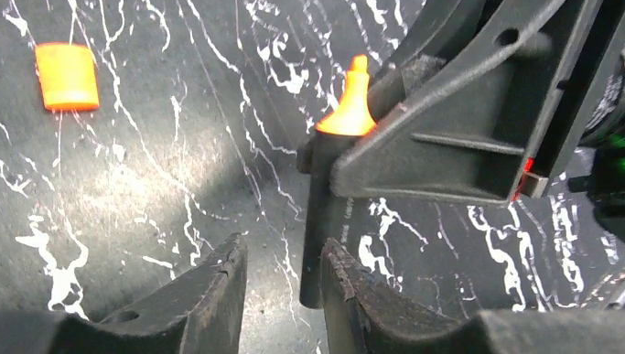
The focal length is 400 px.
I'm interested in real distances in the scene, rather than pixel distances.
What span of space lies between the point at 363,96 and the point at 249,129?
0.135 metres

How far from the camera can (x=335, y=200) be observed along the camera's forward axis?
146 millimetres

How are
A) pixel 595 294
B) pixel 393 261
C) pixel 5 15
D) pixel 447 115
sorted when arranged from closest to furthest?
pixel 447 115, pixel 5 15, pixel 393 261, pixel 595 294

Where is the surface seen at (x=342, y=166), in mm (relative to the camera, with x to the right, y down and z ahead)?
(10, -3, 137)

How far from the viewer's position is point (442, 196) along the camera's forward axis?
0.522 feet

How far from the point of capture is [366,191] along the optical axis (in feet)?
0.479

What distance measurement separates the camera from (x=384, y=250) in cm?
31.0

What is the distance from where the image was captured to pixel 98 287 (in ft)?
0.656

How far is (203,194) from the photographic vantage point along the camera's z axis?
24.1cm

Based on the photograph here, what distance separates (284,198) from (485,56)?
16.0cm

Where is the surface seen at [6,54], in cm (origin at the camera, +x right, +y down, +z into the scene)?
(-16.0, -6.4, 19.8)

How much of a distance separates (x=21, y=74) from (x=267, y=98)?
14.5cm

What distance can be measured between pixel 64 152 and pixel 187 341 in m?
0.188

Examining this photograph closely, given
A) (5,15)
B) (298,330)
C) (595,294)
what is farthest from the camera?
(595,294)

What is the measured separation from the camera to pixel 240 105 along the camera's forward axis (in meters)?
0.266

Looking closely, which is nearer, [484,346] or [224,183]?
[484,346]

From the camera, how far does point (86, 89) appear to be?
0.672ft

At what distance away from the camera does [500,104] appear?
162mm

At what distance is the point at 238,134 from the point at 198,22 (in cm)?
7.9

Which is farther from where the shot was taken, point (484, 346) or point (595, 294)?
point (595, 294)

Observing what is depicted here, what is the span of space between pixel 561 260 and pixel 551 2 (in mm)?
387

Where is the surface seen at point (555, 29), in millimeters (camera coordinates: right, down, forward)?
(87, -53, 149)

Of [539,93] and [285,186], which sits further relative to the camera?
[285,186]
